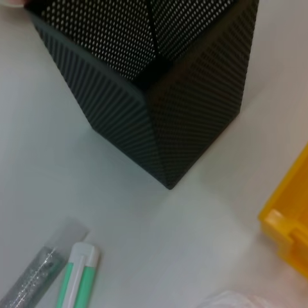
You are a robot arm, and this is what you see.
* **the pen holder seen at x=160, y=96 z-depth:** 15.3 cm
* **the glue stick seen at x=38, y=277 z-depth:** 22.2 cm
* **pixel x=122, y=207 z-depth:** 23.6 cm
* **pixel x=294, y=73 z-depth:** 26.1 cm
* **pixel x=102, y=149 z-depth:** 25.3 cm
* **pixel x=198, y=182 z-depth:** 23.7 cm
